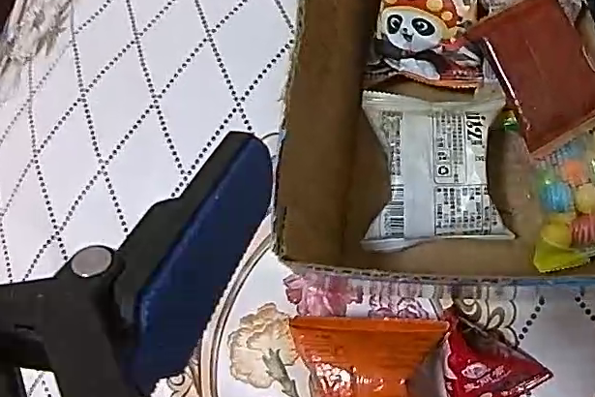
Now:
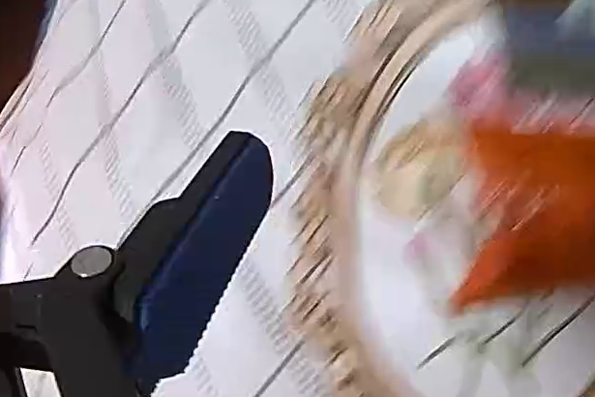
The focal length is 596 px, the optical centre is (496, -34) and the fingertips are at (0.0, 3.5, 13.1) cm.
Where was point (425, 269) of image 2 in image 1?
out of view
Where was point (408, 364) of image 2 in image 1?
out of view
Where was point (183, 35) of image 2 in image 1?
[70, 216]
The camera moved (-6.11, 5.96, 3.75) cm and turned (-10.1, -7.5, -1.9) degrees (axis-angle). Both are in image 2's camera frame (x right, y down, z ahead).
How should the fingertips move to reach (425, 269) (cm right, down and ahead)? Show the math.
Match in image 1: out of view, so can't triangulate
Estimated depth ≈ 26.1 cm
Right of the camera ≈ -3.4 cm
Down from the camera ≈ 14.7 cm
Offset = (right, down, depth) - fingertips = (-3.4, 14.7, 26.1) - (0.0, 3.5, 13.1) = (-3.4, 11.2, 13.0) cm
If I closed now, would that point be between the fingertips? no
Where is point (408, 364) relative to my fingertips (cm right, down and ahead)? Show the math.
Match in image 1: out of view, so can't triangulate
Estimated depth ≈ 24.2 cm
Right of the camera ≈ -4.3 cm
Down from the camera ≈ 19.5 cm
Offset = (right, down, depth) - fingertips = (-4.3, 19.5, 24.2) - (0.0, 3.5, 13.1) = (-4.3, 16.0, 11.1) cm
If I closed now, would that point be between the fingertips? no
